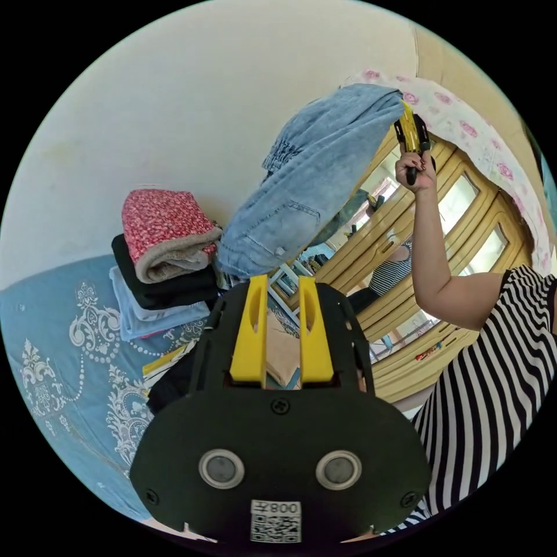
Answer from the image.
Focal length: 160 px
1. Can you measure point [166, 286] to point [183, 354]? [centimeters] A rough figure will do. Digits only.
25
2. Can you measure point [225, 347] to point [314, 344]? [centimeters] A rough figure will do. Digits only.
4
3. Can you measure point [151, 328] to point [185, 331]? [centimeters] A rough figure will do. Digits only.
13
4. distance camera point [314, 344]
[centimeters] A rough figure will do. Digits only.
7
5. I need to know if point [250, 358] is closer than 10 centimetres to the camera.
Yes
